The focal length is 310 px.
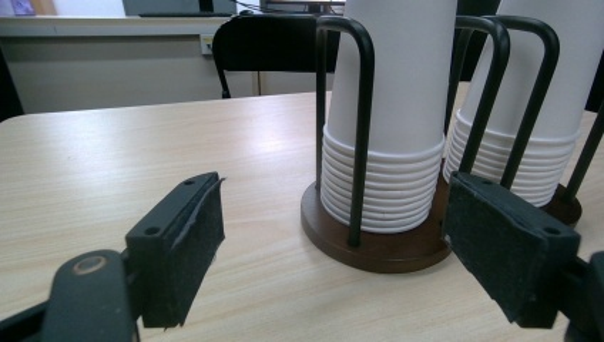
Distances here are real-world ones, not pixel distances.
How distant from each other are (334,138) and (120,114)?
370 mm

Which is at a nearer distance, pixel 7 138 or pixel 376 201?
pixel 376 201

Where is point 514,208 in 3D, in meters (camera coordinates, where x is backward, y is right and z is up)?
(-0.073, 0.051, -0.009)

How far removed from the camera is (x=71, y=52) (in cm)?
124.9

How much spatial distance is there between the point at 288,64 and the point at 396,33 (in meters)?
0.904

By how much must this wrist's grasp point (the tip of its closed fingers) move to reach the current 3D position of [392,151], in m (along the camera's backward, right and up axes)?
(-0.053, 0.039, 0.018)

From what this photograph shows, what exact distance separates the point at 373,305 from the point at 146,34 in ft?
4.896

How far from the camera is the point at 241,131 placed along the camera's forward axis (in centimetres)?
37.5

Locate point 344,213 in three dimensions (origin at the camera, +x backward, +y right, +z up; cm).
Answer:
(-19.6, 2.6, -2.6)

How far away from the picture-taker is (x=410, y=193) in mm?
179

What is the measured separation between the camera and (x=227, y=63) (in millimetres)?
1002

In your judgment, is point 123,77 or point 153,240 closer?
point 153,240

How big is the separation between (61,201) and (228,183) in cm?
12.8

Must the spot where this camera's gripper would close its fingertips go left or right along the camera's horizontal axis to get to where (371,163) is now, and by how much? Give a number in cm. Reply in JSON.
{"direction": "right", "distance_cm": 2.8}

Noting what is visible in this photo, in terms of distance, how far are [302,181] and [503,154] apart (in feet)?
0.492

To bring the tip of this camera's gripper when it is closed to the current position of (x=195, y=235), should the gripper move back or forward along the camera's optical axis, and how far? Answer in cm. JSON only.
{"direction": "back", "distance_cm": 3.6}

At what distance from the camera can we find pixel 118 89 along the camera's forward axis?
53.70 inches

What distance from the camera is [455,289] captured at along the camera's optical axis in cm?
16.8

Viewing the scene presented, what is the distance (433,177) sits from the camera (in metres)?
0.184

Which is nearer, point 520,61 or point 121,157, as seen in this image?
point 520,61

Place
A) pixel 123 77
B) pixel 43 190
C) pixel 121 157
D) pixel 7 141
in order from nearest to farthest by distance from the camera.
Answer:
pixel 43 190 < pixel 121 157 < pixel 7 141 < pixel 123 77

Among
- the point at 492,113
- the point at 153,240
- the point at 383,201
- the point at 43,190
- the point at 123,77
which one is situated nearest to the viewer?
the point at 153,240

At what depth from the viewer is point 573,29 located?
0.167m

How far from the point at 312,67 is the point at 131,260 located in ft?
3.325

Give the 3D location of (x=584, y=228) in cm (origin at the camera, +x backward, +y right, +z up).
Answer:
(-21.4, 19.7, -4.0)

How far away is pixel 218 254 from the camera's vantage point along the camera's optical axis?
192 mm

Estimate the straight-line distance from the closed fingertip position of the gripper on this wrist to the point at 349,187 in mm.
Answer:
74
